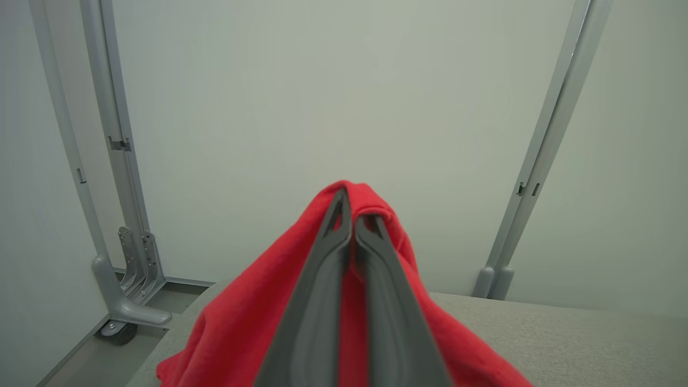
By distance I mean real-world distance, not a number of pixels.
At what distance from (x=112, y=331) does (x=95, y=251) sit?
19.3cm

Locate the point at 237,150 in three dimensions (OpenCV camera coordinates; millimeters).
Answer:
(-191, -65, 476)

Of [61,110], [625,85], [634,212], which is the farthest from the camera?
[634,212]

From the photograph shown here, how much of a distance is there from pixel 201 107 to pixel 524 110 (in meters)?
0.600

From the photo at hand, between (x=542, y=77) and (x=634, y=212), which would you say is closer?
(x=542, y=77)

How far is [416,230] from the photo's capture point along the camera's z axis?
60.6 cm

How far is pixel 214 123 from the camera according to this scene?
452mm

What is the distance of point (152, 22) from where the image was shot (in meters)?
0.379

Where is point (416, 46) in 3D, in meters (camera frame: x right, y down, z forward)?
(0.127, -0.243, 0.449)

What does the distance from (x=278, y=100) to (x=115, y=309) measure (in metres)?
0.584

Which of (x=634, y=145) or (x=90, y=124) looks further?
(x=634, y=145)

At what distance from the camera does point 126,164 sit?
458 millimetres

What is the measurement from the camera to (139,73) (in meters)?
0.406

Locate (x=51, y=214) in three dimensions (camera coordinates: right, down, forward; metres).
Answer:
(-0.535, 0.051, 0.452)

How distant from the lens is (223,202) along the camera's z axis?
516 mm

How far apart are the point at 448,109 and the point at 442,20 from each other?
0.502 feet

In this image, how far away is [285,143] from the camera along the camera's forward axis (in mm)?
484

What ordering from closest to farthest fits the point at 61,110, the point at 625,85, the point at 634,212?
the point at 61,110 < the point at 625,85 < the point at 634,212

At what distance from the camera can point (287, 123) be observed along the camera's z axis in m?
0.469

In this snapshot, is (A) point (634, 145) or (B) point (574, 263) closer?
(A) point (634, 145)

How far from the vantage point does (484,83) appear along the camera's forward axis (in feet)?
1.592

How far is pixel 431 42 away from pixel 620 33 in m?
0.360

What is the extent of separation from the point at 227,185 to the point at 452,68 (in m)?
0.471
